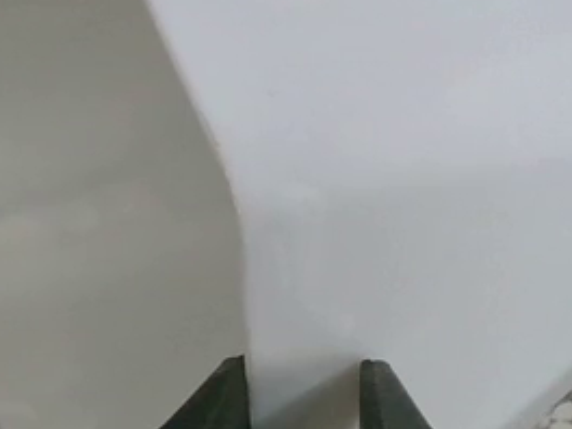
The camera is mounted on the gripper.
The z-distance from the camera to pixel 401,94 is 145 millimeters.
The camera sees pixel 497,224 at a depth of 158 millimeters.
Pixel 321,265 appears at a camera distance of 131 millimeters.
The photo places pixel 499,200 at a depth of 158 millimeters.
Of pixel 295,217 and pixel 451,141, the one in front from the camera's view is pixel 295,217.
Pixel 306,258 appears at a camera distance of 129 millimeters.
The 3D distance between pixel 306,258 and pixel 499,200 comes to 48 millimeters.
